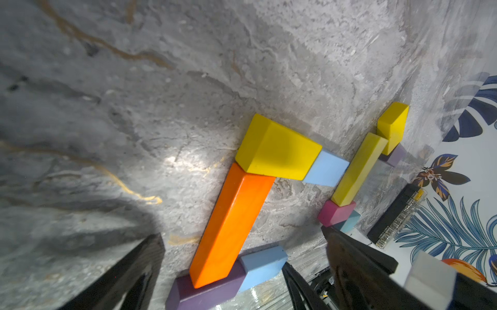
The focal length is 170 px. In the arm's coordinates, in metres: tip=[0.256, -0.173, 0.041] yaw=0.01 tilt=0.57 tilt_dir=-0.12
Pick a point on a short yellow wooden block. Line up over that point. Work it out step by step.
Short yellow wooden block: at (277, 152)
Going straight down, the gripper lands at: (228, 218)
Gap right in the image ≈ 0.033 m
Gap up in the image ≈ 0.038 m
Image right, in the arm's axes = (cos(yaw), sin(yaw)) = (cos(0.01), sin(0.01)) = (1.000, 0.010)
Image up, in the arm's axes = (-sin(yaw), cos(yaw)) = (-0.010, 1.000)
Move = gap right · image right + gap up · image up = 0.033 · (1.000, 0.010) + 0.038 · (-0.010, 1.000) = (0.033, 0.038) m
Target = tip + move = (0.256, -0.173) + (0.033, 0.038) = (0.289, -0.135) m
Distance to move = √(0.033² + 0.038²) = 0.050 m
Lined up before moving (within 0.02 m)? 0.050 ≥ 0.02, so no
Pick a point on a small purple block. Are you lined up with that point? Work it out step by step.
Small purple block: at (187, 297)
Going straight down, the gripper lands at: (228, 218)
Gap right in the image ≈ -0.035 m
Gap up in the image ≈ -0.056 m
Image right, in the arm's axes = (cos(yaw), sin(yaw)) = (cos(0.01), sin(0.01)) = (1.000, 0.010)
Image up, in the arm's axes = (-sin(yaw), cos(yaw)) = (-0.010, 1.000)
Move = gap right · image right + gap up · image up = -0.035 · (1.000, 0.010) + (-0.056) · (-0.010, 1.000) = (-0.034, -0.056) m
Target = tip + move = (0.256, -0.173) + (-0.034, -0.056) = (0.222, -0.229) m
Distance to move = √((-0.034)² + (-0.056)²) = 0.066 m
Lined up (within 0.02 m)? 0.066 ≥ 0.02, so no
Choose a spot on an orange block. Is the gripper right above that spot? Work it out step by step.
Orange block: at (246, 190)
Going straight down, the gripper lands at: (228, 218)
Gap right in the image ≈ 0.013 m
Gap up in the image ≈ 0.018 m
Image right, in the arm's axes = (cos(yaw), sin(yaw)) = (cos(0.01), sin(0.01)) = (1.000, 0.010)
Image up, in the arm's axes = (-sin(yaw), cos(yaw)) = (-0.010, 1.000)
Move = gap right · image right + gap up · image up = 0.013 · (1.000, 0.010) + 0.018 · (-0.010, 1.000) = (0.013, 0.018) m
Target = tip + move = (0.256, -0.173) + (0.013, 0.018) = (0.269, -0.155) m
Distance to move = √(0.013² + 0.018²) = 0.022 m
Lined up (within 0.02 m)? 0.022 ≥ 0.02, so no
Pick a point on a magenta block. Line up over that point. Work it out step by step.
Magenta block: at (334, 214)
Going straight down, the gripper lands at: (228, 218)
Gap right in the image ≈ 0.140 m
Gap up in the image ≈ -0.084 m (measured parallel to the ground, though from here the point appears above the landing spot)
Image right, in the arm's axes = (cos(yaw), sin(yaw)) = (cos(0.01), sin(0.01)) = (1.000, 0.010)
Image up, in the arm's axes = (-sin(yaw), cos(yaw)) = (-0.010, 1.000)
Move = gap right · image right + gap up · image up = 0.140 · (1.000, 0.010) + (-0.084) · (-0.010, 1.000) = (0.141, -0.083) m
Target = tip + move = (0.256, -0.173) + (0.141, -0.083) = (0.397, -0.256) m
Distance to move = √(0.141² + (-0.083)²) = 0.164 m
Lined up before moving (within 0.02 m)? 0.164 ≥ 0.02, so no
